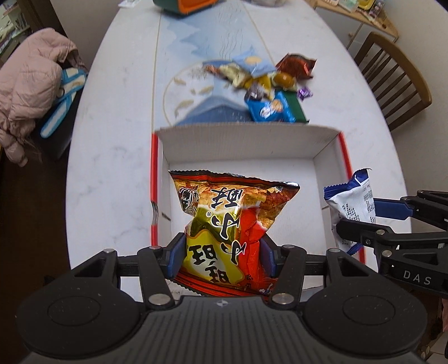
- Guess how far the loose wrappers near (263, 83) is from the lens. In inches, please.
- That's 15.6in.
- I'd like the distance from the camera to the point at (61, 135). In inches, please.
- Estimated at 27.0in.
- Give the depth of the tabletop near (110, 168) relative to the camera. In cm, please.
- Roughly 35.5cm from the viewpoint.
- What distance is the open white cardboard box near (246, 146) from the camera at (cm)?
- That's 32.8cm.
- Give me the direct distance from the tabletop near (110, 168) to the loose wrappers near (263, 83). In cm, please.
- Close to 34.3cm.
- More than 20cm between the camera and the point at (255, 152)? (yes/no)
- yes
